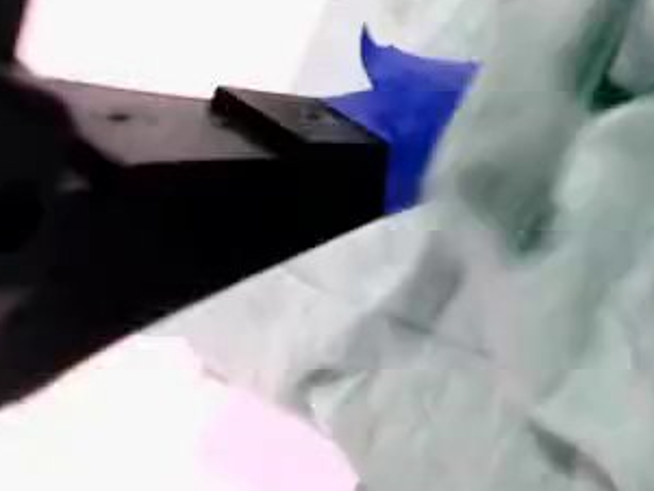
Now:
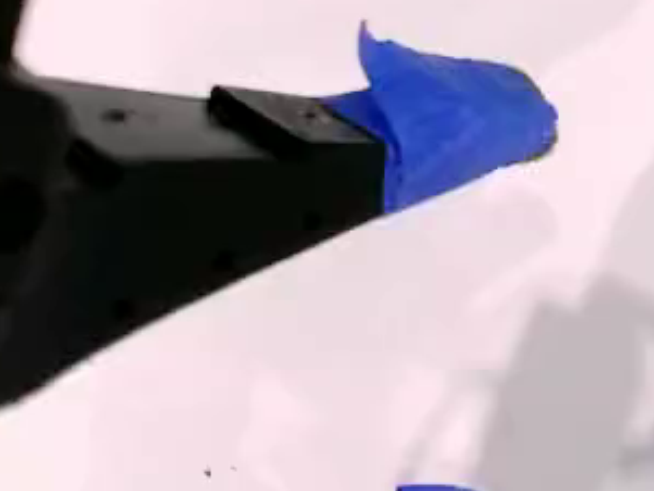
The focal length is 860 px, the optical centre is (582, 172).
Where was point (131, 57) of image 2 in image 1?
out of view
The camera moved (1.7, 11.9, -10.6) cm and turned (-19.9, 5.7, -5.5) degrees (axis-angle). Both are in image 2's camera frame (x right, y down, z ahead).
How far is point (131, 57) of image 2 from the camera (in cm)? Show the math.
In image 1: out of view, so can't triangulate
Depth ≈ 28.2 cm
